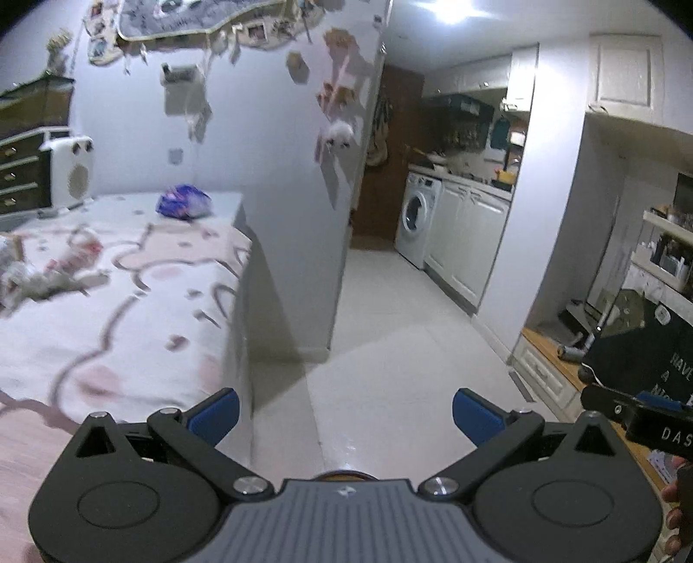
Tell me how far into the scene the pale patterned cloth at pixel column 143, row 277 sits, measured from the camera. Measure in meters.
0.390
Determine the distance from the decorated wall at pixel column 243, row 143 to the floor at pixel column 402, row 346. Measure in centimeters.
129.1
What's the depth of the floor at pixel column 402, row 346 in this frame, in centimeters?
176.3
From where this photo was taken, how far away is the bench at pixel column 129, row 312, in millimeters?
311
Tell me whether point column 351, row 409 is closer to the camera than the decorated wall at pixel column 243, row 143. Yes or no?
no
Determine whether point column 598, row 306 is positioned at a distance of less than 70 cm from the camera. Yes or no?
no
